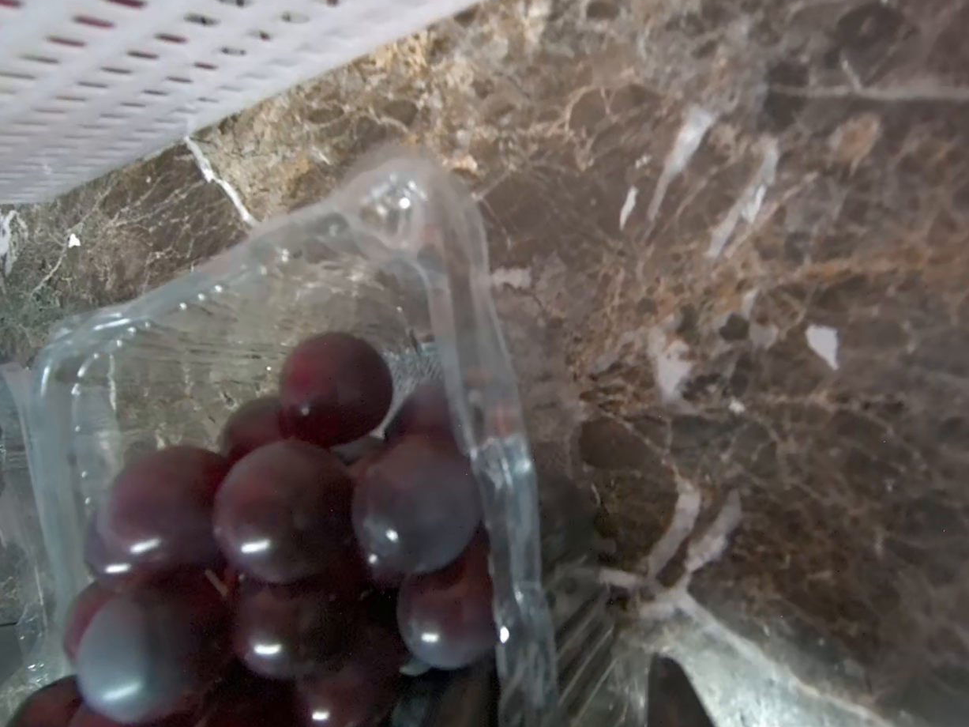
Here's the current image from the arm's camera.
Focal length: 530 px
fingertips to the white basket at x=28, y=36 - Left by 0.103 m, up by 0.098 m, forward by 0.055 m
